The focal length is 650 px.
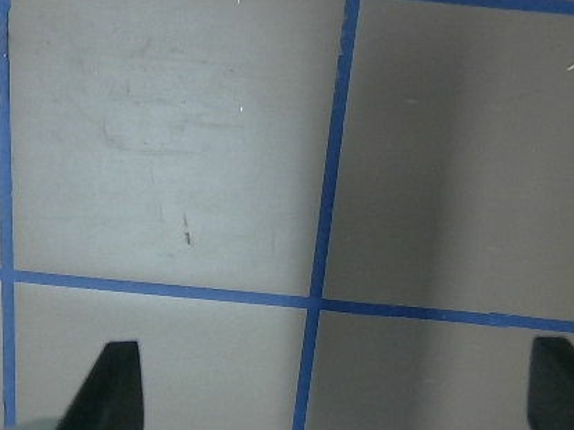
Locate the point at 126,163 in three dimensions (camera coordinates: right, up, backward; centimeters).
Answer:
(-11.7, 3.8, -47.3)

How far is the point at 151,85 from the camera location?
1.493 ft

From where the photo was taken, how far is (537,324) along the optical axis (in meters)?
0.511

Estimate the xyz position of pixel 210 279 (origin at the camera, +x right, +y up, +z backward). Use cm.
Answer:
(-5.9, -5.0, -50.2)

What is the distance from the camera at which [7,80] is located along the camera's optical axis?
1.492 feet

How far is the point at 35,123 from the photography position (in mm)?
464

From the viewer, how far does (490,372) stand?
20.71 inches

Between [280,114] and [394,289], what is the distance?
0.163 metres

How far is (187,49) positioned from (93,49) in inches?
2.58

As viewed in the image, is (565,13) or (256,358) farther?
(256,358)

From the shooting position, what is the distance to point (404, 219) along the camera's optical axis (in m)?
0.485

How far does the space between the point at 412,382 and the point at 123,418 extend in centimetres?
43.2

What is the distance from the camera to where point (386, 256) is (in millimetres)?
495

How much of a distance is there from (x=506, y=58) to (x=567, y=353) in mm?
355

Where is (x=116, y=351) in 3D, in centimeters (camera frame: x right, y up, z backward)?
(-3.6, -2.9, -13.7)

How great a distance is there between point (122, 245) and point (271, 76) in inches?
6.74

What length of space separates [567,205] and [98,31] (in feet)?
1.184

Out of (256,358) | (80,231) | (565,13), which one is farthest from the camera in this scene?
(256,358)

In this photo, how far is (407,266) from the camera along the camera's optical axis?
19.57 inches

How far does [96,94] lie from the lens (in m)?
0.457

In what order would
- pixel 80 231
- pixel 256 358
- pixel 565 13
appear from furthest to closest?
1. pixel 256 358
2. pixel 80 231
3. pixel 565 13

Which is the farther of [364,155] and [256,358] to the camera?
[256,358]

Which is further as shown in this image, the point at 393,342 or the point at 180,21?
the point at 393,342
